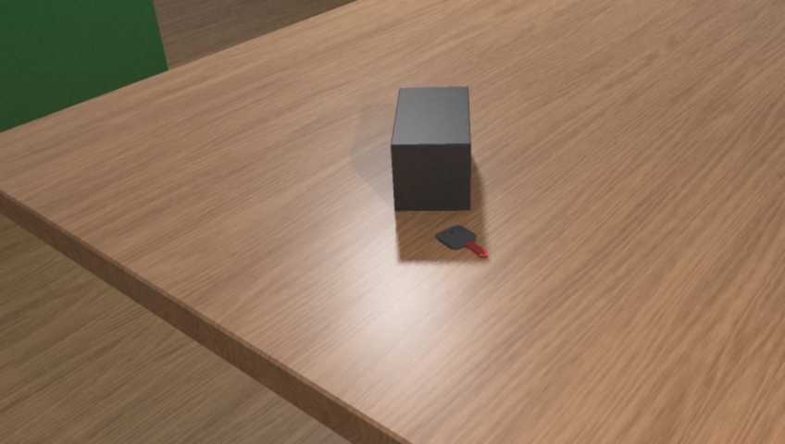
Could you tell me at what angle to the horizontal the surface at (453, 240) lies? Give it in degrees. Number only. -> 1
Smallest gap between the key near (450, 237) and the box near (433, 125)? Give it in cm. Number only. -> 2.4
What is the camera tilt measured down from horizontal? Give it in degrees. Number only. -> 32
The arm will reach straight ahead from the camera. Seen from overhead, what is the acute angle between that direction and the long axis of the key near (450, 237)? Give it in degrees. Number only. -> 34
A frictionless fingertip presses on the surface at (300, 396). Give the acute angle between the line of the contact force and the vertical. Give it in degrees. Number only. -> 90
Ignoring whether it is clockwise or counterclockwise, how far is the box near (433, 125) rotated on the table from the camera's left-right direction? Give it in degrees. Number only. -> 86
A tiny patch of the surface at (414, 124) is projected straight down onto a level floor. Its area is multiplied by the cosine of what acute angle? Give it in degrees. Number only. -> 0
